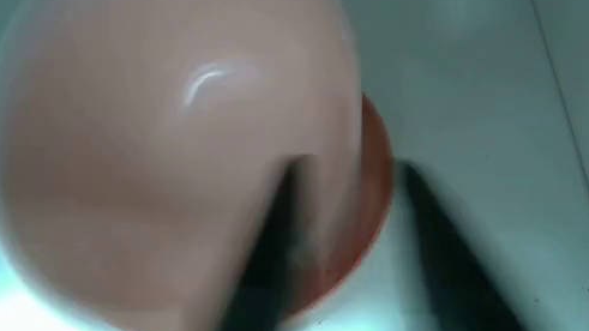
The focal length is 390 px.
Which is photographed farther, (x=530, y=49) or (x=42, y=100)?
(x=530, y=49)

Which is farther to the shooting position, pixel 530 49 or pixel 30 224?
pixel 530 49

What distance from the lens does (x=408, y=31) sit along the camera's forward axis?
27.5 centimetres

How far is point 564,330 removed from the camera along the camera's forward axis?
0.160 metres

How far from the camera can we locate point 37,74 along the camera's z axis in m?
0.159

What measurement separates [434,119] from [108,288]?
0.192 meters

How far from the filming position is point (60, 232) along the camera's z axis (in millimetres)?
157

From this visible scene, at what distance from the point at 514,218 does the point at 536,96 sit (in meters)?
0.088

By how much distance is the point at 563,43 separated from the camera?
208 mm

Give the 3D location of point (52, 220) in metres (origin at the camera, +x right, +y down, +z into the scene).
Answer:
(-0.093, 0.021, 0.157)

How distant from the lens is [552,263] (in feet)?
0.582

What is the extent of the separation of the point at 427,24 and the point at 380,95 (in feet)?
0.236

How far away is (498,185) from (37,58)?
0.720 ft

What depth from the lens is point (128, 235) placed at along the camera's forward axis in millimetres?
166

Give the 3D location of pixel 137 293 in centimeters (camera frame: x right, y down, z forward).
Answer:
(-6.0, 4.9, 15.4)

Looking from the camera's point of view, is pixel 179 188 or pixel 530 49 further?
pixel 530 49

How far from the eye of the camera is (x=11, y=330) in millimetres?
195

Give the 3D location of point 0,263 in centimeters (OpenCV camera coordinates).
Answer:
(-15.5, 5.2, 21.7)

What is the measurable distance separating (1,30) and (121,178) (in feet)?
0.863

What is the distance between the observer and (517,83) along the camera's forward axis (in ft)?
0.793

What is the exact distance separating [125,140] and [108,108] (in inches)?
0.58
